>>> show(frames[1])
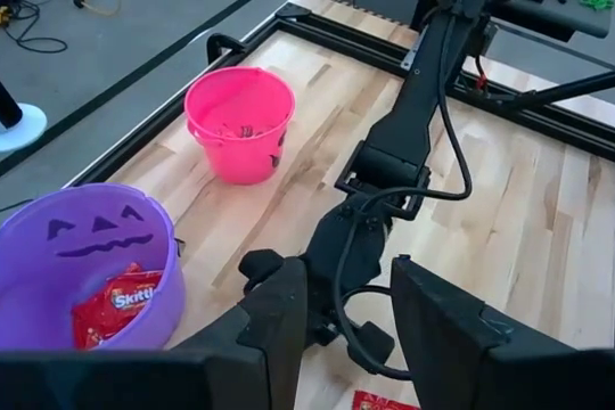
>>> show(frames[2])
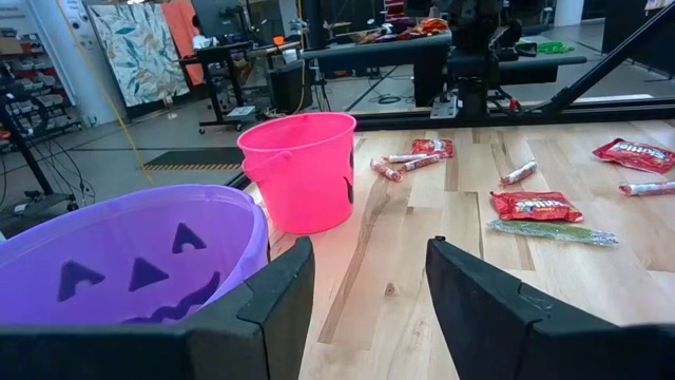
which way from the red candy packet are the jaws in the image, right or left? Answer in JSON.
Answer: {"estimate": "left"}
